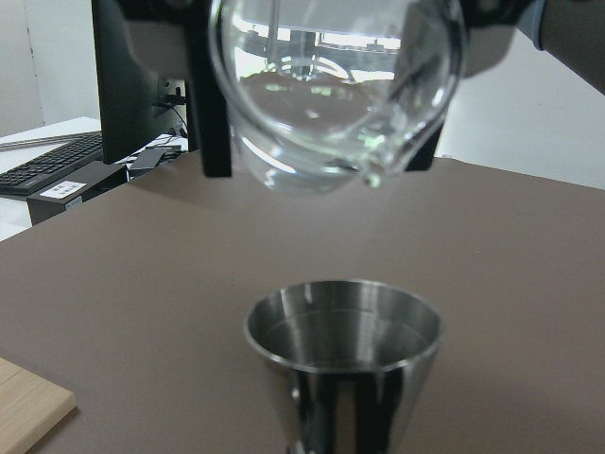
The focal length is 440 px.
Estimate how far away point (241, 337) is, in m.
0.508
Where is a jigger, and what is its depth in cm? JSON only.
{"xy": [347, 347], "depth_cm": 15.7}
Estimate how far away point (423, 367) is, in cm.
11.3
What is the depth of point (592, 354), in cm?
53.6
